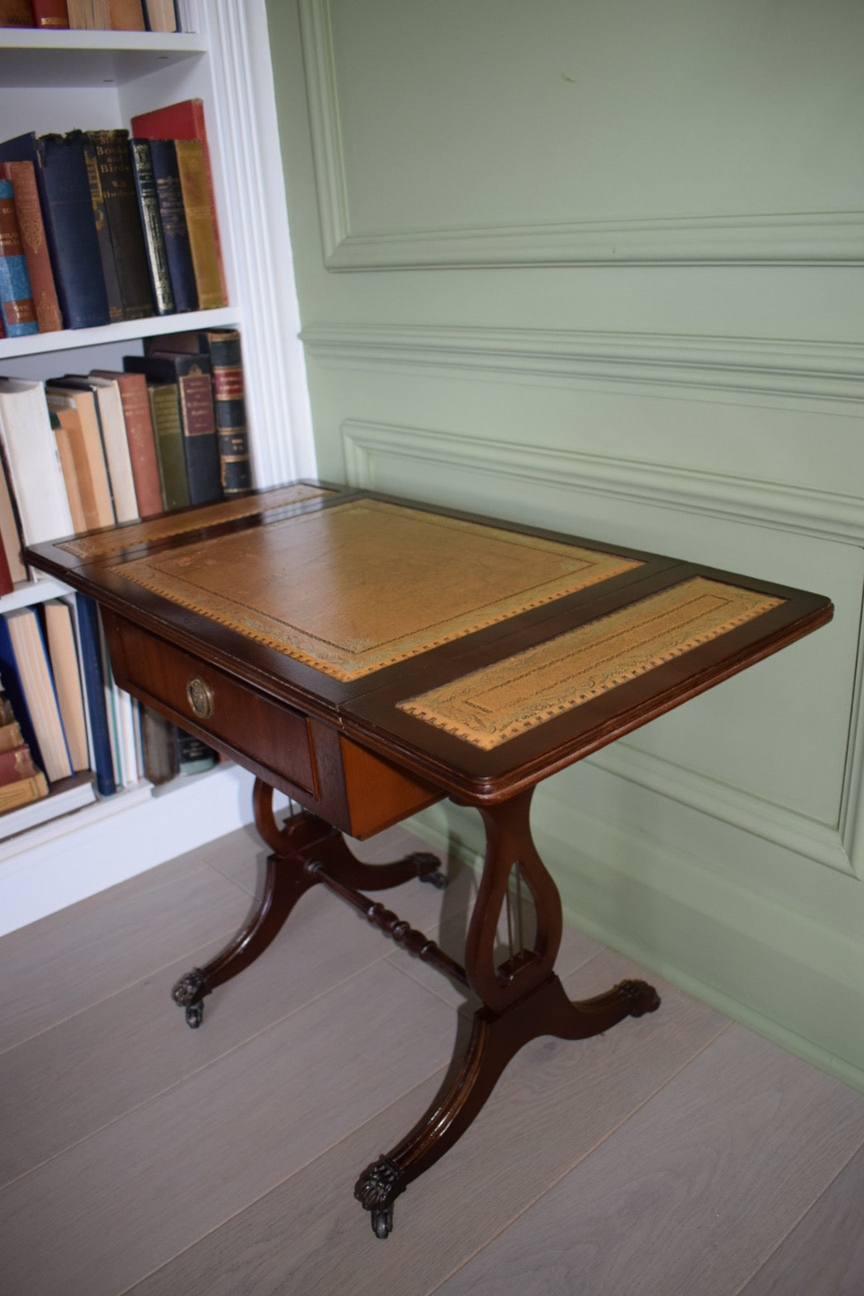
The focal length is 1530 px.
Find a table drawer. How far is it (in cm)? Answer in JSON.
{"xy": [215, 706], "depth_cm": 141.6}
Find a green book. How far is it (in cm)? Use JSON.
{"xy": [169, 445], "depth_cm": 180.0}
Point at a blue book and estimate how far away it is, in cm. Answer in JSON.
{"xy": [96, 692], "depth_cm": 181.0}
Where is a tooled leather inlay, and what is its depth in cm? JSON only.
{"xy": [368, 581], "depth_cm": 144.4}
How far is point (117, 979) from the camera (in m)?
1.73
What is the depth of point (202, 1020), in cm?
165.3
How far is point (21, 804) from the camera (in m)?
1.78
